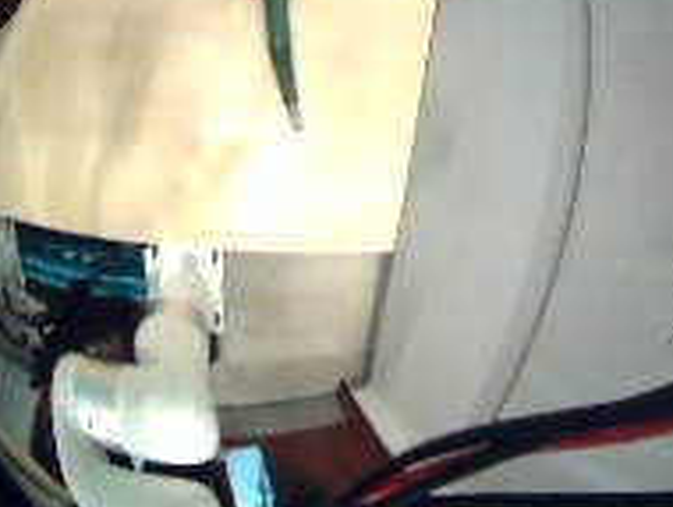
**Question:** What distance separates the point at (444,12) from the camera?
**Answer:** 846 mm.

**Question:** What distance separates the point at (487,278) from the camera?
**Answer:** 823 mm.

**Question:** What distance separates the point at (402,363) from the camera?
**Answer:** 1313 mm.

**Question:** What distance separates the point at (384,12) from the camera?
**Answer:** 334 mm.

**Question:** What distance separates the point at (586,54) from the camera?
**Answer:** 372 mm.

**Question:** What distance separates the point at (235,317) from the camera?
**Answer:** 1245 mm.

